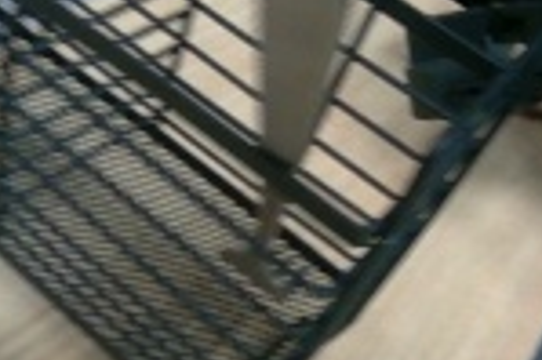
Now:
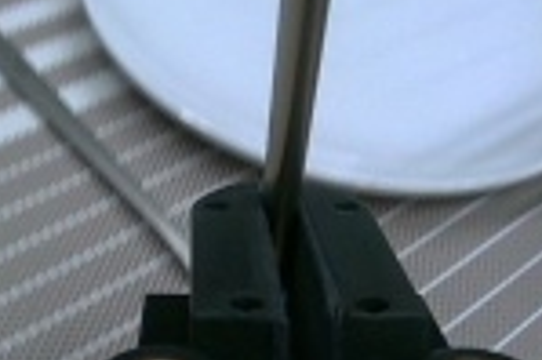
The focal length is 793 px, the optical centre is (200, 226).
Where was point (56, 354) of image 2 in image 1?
out of view
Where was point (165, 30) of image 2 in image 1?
out of view
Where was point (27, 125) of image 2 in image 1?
out of view
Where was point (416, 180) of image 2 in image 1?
out of view
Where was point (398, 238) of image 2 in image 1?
out of view
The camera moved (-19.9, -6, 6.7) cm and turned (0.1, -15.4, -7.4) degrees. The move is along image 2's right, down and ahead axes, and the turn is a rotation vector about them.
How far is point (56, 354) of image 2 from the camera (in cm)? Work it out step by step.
Match in image 1: out of view, so can't triangulate
Estimated depth: about 20.5 cm
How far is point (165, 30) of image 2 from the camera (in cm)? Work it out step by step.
Match in image 1: out of view, so can't triangulate
Estimated depth: about 27.7 cm
